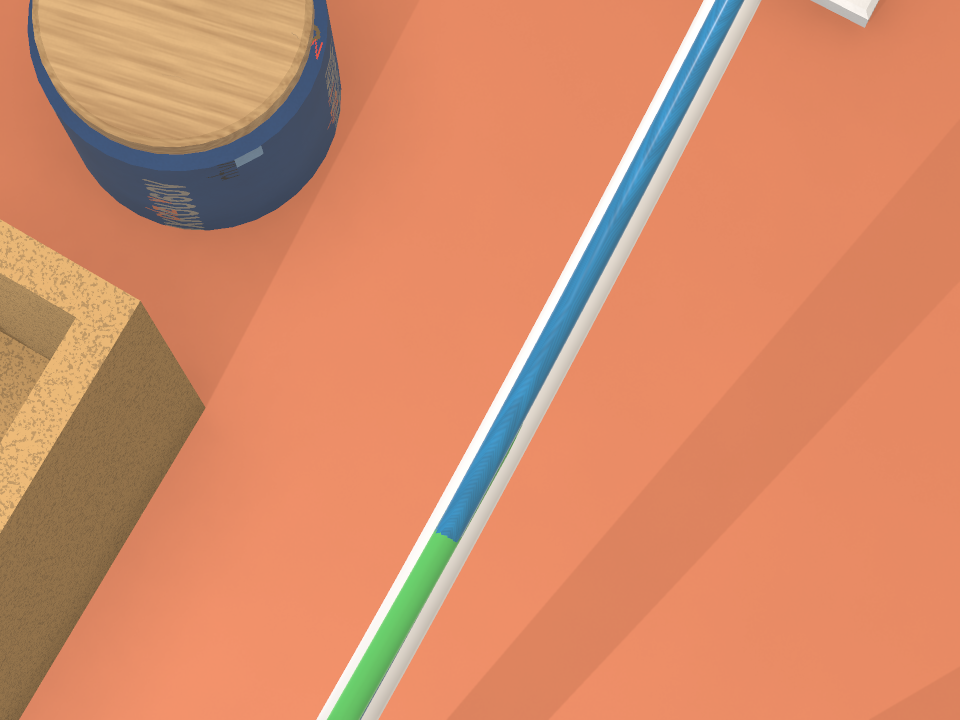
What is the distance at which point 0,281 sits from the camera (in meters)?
0.974

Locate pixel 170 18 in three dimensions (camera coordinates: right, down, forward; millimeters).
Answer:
(-88, -97, 1054)

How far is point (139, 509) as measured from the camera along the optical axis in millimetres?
1150

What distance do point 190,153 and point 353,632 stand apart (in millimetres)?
175

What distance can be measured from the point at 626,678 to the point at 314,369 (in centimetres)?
13.7

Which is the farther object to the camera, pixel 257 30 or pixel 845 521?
pixel 845 521

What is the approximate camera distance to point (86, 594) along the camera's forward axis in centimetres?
114.2

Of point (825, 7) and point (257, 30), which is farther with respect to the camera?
point (825, 7)

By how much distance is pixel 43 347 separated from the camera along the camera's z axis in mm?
1125

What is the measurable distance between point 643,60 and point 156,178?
18.0 cm

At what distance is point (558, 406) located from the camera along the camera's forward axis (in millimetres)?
1165

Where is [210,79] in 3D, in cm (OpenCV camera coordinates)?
(-7.6, -7.9, 105.2)

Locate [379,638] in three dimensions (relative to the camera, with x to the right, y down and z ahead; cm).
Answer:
(-2.4, 6.6, 88.3)

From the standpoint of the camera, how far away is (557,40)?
118.1cm

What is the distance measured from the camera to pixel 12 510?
0.940 m

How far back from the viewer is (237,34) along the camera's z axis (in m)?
1.053

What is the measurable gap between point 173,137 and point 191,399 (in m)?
0.107

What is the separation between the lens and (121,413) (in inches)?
40.02

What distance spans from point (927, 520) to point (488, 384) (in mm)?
143

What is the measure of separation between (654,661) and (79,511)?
0.681 feet
